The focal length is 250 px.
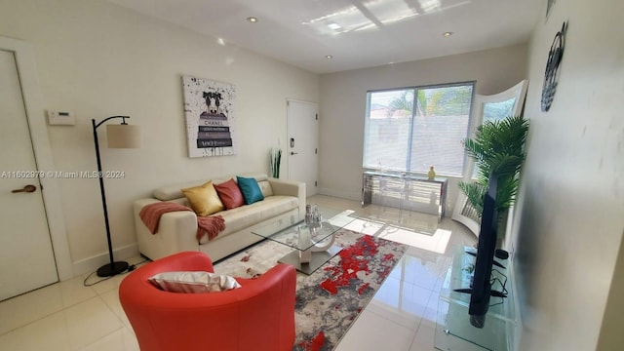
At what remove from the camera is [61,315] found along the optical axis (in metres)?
1.95

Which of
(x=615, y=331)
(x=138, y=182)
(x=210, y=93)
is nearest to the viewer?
(x=615, y=331)

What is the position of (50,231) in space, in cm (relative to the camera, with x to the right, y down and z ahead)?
(-246, 53, 231)

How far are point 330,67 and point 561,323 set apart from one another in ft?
15.8

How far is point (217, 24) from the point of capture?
2.97 m

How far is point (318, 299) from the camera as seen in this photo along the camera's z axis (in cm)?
214

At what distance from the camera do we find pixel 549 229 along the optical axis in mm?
1152

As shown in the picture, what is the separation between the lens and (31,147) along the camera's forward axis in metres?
2.16

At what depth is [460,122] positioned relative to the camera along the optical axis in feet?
13.3

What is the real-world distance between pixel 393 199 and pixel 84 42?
486cm

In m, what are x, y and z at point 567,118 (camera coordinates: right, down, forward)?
(1.15, -0.26, 1.11)

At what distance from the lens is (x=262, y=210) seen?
3195 millimetres

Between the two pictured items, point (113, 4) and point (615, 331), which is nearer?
point (615, 331)

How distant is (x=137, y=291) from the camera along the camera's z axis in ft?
3.33

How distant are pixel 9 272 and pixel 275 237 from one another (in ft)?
7.45

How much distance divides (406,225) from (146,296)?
363cm

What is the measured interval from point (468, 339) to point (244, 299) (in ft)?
5.10

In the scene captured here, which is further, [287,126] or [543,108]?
[287,126]

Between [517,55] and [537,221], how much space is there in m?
3.29

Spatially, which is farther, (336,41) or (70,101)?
(336,41)

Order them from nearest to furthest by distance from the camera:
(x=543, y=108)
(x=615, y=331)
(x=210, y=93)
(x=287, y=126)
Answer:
(x=615, y=331)
(x=543, y=108)
(x=210, y=93)
(x=287, y=126)

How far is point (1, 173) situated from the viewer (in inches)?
80.3

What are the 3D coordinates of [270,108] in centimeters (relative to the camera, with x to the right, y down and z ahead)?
(-74, -119, 439)
